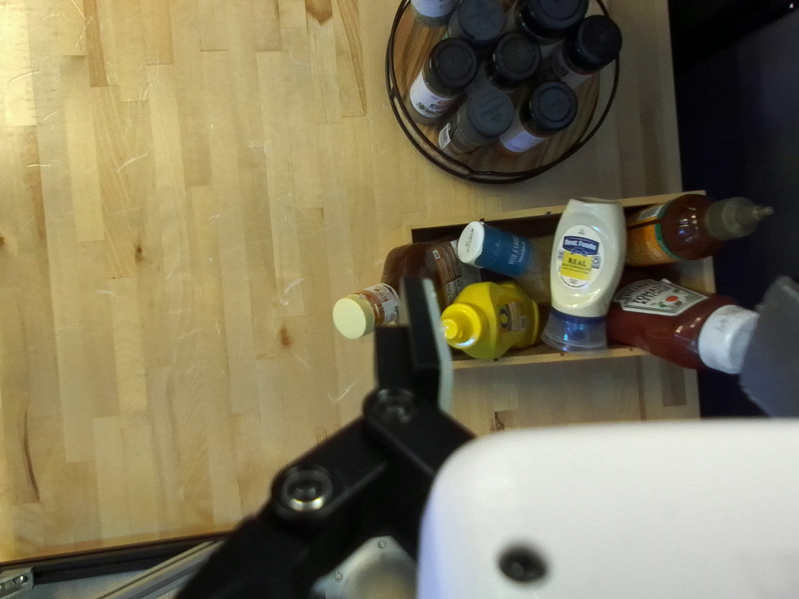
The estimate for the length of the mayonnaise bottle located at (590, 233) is 0.138 m.
